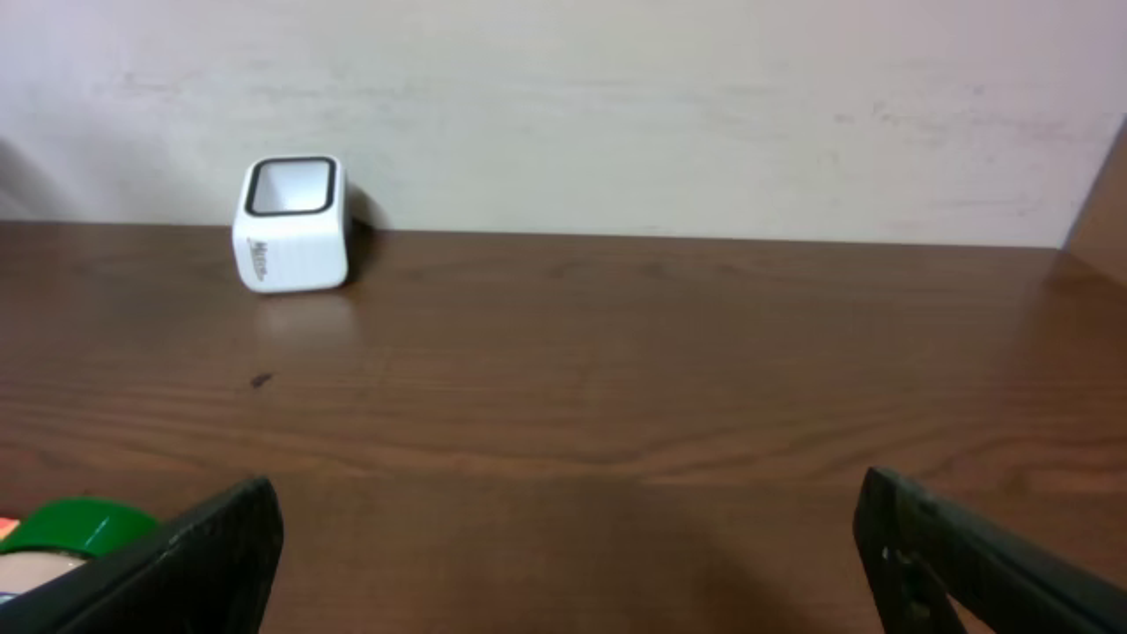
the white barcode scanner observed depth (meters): 0.477
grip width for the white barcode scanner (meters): 0.089
